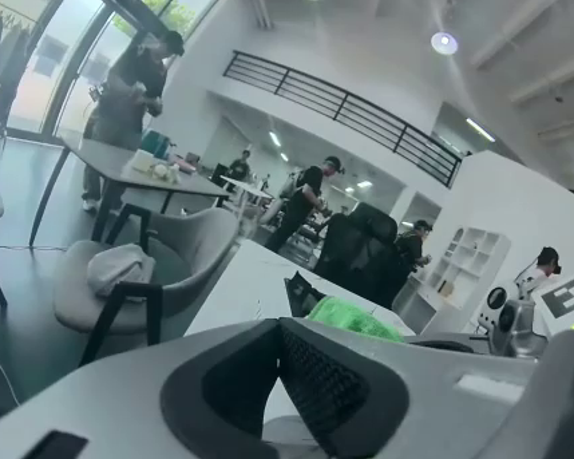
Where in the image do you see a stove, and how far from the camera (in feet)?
I don't see the stove anywhere in the frame.

Is the cloth at pixel (357, 316) nearer the camera than the spot at (137, 158), or is it the reverse?
The cloth at pixel (357, 316).

Estimate how far the spot at (102, 253) lies from the spot at (423, 111) in the physical scene.
Around 18.1 feet.

